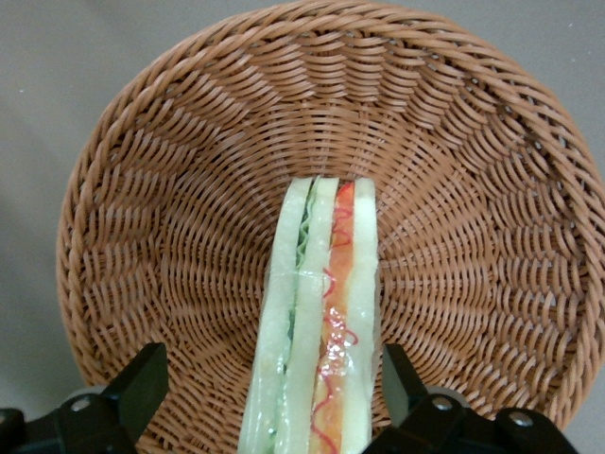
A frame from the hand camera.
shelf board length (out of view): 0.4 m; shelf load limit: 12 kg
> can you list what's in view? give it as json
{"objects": ["round brown woven basket", "wrapped sandwich", "black gripper fingers", "grey surface"]}
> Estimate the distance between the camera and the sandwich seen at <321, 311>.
16.3 cm
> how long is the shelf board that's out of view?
0.4 m
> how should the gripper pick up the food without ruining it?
close gently on its two sides with light force, since it looks soft and could squash easily.
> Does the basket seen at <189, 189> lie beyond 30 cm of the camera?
No
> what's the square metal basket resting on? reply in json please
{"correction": "the basket is round and woven, not square and metal", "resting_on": "a plain grey surface"}
